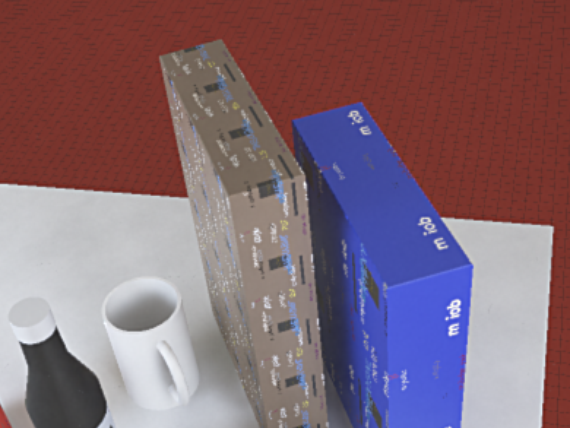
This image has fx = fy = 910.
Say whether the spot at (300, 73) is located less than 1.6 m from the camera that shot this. No.
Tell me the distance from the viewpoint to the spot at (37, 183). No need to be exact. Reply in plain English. The distance from the camera to the spot at (37, 183) comes out to 2.2 m.
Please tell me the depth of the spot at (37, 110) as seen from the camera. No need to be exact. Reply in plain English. Seen from the camera, the spot at (37, 110) lies at a depth of 2.5 m.
